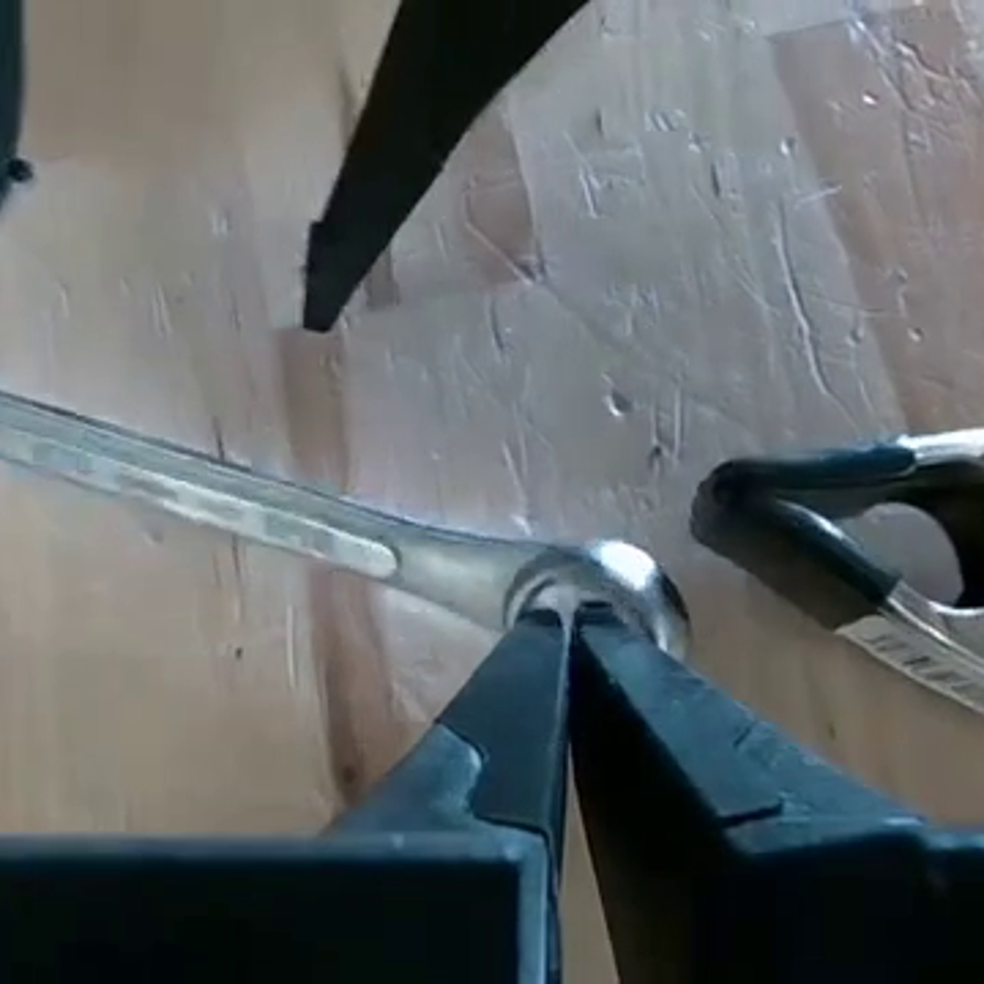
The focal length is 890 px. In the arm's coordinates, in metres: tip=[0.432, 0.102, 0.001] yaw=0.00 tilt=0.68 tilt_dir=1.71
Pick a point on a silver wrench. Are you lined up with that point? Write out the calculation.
Silver wrench: pixel (173, 490)
Where the gripper would land if lowered vertically: (572, 656)
Error right in the picture ≈ -0.058 m
Error up in the picture ≈ 0.024 m
Picture right, in the arm's axes = (cos(yaw), sin(yaw)) = (cos(0.00), sin(0.00)) = (1.000, 0.000)
Picture up, in the arm's axes = (-sin(yaw), cos(yaw)) = (0.000, 1.000)
Move = error right × picture right + error up × picture up = -0.058 × (1.000, 0.000) + 0.024 × (0.000, 1.000) = (-0.058, 0.024) m
Goal = tip + move = (0.432, 0.102) + (-0.058, 0.024) = (0.374, 0.126) m
Distance to move = √((-0.058)² + 0.024²) = 0.063 m
Lined up (within 0.02 m)? 0.063 ≥ 0.02, so no
